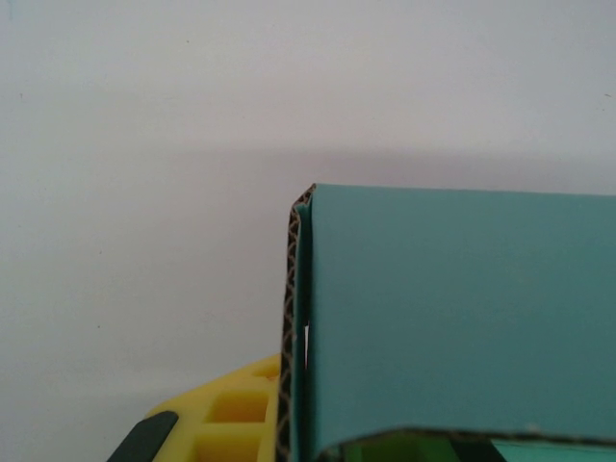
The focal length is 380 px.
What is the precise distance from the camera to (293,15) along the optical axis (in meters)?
0.351

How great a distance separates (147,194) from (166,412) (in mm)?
218

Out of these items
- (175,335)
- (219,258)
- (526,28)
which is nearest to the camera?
(175,335)

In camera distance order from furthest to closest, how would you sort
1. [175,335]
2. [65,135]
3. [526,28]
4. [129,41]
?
[526,28] > [129,41] > [65,135] > [175,335]

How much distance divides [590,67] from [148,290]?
0.446 m

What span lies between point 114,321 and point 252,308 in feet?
0.267

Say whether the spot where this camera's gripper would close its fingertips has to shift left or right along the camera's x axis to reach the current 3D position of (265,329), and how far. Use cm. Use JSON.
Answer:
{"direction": "left", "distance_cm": 2.6}

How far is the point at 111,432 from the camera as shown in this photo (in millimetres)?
198

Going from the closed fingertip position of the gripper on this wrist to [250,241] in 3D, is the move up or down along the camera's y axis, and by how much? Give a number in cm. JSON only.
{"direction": "up", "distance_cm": 2.8}

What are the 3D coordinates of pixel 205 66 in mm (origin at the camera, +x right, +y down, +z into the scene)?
(-83, -137, 312)

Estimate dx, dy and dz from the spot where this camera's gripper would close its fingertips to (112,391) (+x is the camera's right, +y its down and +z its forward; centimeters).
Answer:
(-10.8, 5.3, 11.3)

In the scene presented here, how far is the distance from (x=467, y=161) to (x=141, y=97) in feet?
0.858

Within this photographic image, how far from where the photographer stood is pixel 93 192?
0.834 ft

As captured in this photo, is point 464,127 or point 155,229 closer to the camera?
point 155,229

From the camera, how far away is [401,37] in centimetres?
35.6

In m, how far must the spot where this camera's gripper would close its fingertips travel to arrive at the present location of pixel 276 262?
0.157

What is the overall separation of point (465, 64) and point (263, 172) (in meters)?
0.226

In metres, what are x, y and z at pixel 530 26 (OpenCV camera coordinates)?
(0.233, -0.211, 0.385)

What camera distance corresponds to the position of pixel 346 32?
0.350 m

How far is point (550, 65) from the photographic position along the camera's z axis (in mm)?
362

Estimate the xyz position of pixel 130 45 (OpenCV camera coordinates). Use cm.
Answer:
(-14.6, -15.5, 31.3)

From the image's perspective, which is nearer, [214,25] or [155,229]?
[155,229]

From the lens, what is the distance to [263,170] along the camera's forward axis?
0.276m

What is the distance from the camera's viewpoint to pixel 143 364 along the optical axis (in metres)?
0.213

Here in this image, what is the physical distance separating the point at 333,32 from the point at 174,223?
233 millimetres

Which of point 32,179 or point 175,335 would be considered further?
point 32,179

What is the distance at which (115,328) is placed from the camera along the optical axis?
0.220 metres
